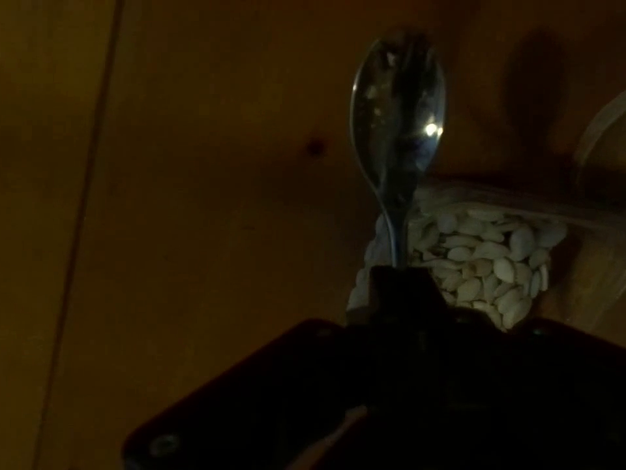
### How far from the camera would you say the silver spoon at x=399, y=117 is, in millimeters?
157 mm.

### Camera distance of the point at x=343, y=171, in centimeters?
26.6 cm.

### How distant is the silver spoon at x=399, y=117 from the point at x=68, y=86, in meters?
0.151 m.

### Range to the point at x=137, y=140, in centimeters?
23.3 cm.

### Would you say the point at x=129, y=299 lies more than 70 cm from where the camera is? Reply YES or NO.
NO.

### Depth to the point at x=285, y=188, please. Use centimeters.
26.4 cm.

